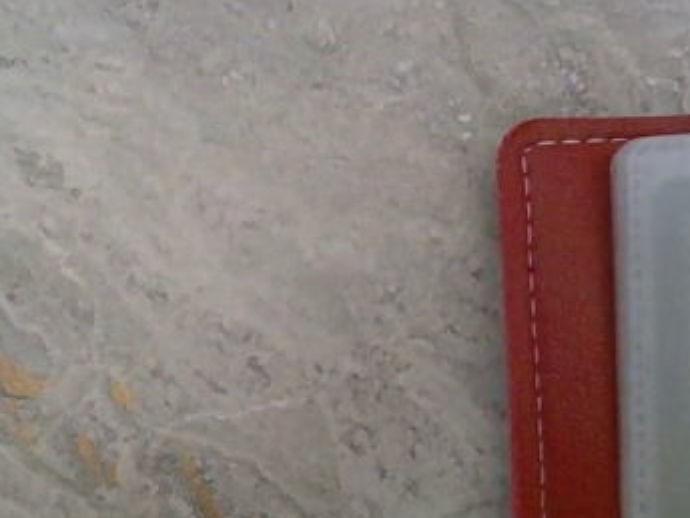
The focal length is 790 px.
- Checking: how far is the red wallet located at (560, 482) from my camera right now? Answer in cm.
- 9.9cm
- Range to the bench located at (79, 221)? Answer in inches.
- 4.3in
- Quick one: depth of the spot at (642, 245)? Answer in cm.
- 9.9cm
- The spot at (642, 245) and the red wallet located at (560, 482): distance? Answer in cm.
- 3.2cm
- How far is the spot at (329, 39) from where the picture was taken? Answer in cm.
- 10.9cm
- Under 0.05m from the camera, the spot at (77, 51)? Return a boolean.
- false
